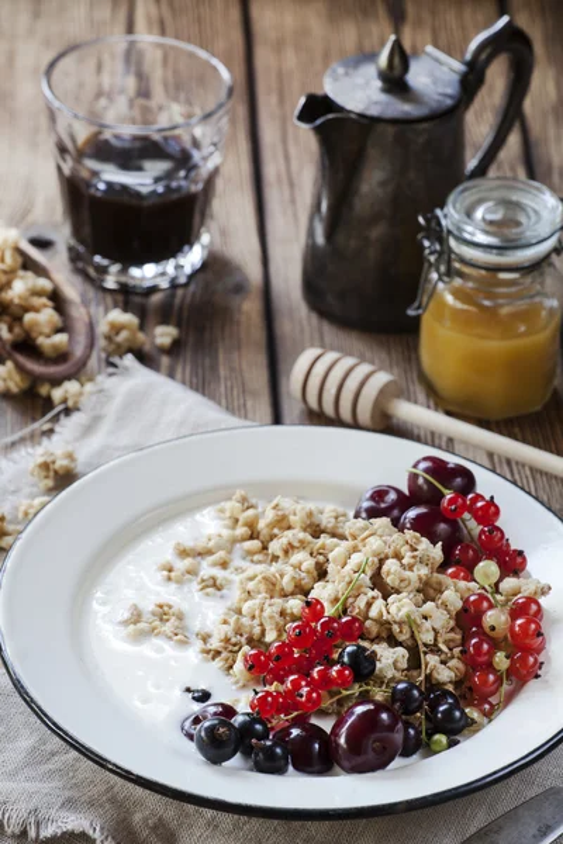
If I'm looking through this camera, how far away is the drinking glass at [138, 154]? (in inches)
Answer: Around 33 inches.
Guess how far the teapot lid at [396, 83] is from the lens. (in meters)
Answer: Looks like 0.79 meters.
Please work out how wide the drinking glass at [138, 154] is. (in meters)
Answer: 0.08 meters, roughly.
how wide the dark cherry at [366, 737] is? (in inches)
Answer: About 1 inch across.
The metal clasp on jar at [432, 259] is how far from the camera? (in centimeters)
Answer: Roughly 78 centimeters from the viewpoint.
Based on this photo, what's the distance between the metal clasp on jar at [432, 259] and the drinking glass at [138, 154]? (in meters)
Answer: Around 0.15 meters, point to point.
